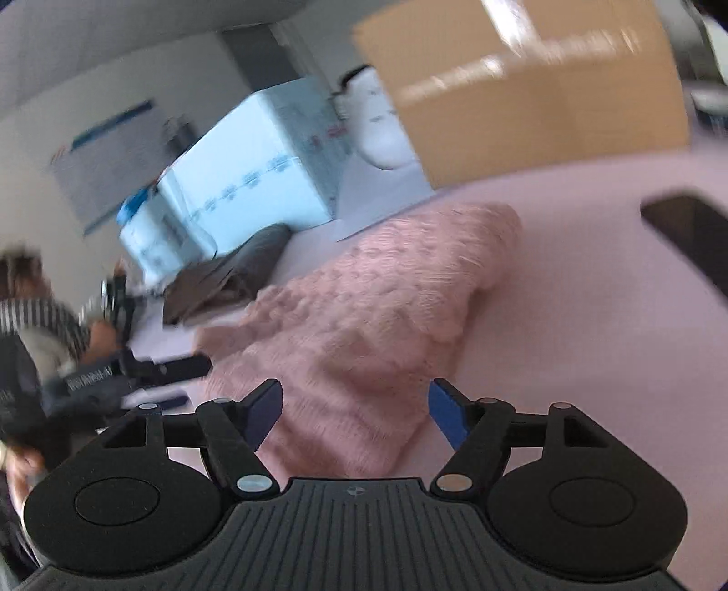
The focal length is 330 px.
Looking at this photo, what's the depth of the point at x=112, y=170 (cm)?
About 216 cm.

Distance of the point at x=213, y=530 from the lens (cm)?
About 4 cm.

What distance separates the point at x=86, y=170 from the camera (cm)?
About 198 cm.

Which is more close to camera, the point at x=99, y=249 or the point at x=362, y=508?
The point at x=362, y=508.

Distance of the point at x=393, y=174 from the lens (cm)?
About 67 cm.

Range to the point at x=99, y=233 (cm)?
About 212 cm.

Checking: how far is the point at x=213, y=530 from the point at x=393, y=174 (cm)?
About 70 cm.

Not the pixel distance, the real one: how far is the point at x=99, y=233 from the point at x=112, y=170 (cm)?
About 57 cm.

